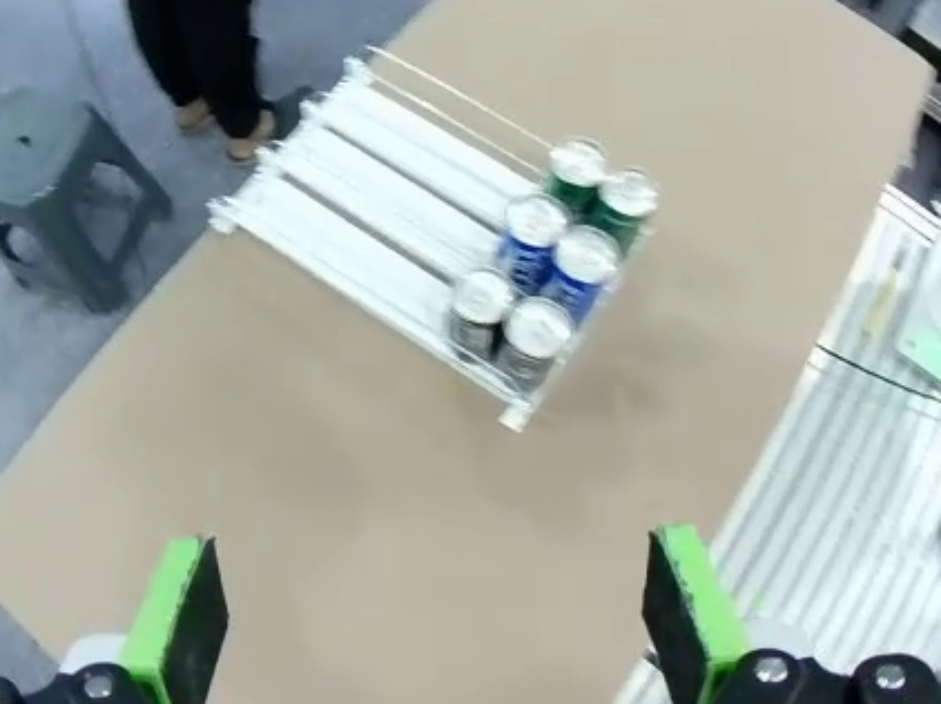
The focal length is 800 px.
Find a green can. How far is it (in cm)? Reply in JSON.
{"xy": [578, 161], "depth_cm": 69.0}
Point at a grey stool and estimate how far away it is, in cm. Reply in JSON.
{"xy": [39, 145], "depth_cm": 140.8}
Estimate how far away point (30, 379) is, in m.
1.667
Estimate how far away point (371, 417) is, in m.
0.744
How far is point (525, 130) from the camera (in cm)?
86.7
